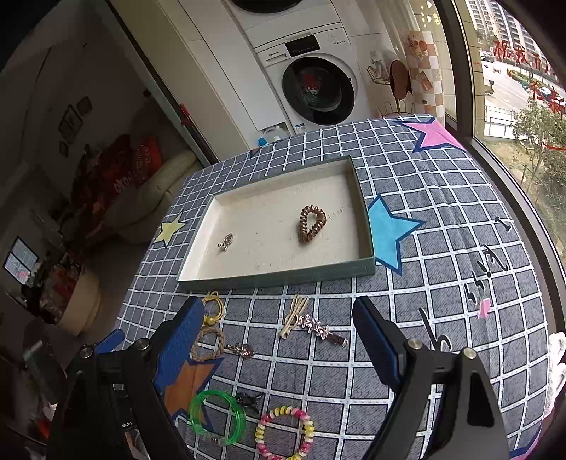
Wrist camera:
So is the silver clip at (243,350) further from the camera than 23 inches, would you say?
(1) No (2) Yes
(1) No
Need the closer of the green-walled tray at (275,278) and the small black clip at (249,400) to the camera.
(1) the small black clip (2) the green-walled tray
(1) the small black clip
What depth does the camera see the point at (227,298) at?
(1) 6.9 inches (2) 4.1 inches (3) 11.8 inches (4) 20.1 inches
(3) 11.8 inches
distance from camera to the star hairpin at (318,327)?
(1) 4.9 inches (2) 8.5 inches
(2) 8.5 inches
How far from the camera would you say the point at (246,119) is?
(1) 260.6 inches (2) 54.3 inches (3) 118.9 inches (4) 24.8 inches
(2) 54.3 inches
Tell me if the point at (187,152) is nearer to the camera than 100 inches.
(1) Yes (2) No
(1) Yes
